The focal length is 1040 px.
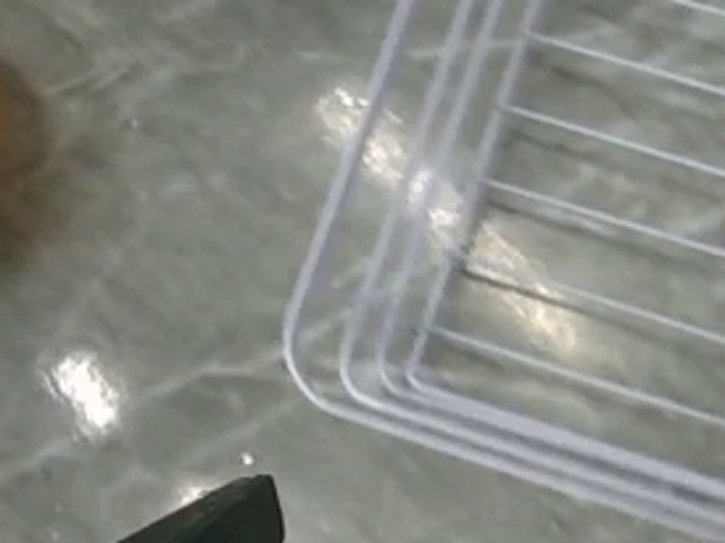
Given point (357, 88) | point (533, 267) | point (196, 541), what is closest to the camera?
point (196, 541)

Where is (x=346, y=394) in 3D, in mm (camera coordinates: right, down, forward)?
(-5, 48, 414)

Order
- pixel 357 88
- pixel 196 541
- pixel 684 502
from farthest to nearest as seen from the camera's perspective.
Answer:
1. pixel 357 88
2. pixel 684 502
3. pixel 196 541

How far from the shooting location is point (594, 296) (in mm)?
399

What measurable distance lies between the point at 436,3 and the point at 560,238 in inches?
4.31

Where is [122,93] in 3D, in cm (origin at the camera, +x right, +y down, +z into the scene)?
(-9.4, -7.1, 45.6)

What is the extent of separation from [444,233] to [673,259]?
0.09m

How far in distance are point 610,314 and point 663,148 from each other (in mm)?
70

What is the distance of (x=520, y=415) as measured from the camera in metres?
0.40

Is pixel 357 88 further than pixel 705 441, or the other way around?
pixel 357 88

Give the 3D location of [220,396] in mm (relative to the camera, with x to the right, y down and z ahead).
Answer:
(-55, 50, 424)

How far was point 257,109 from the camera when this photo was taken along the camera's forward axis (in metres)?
0.44

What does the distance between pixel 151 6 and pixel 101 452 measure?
0.18 meters

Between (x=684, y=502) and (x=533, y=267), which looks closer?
(x=684, y=502)

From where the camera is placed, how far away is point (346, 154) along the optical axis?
0.43 meters

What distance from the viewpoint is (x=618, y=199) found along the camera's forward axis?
1.332 ft

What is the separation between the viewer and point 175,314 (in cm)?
43.4

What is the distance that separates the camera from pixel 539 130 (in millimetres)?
418

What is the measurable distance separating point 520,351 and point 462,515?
0.221ft

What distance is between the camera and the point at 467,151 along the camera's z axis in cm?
42.2

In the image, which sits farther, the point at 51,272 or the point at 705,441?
the point at 51,272

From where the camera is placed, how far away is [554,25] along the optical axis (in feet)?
1.39

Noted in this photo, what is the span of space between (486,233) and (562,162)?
0.04 m
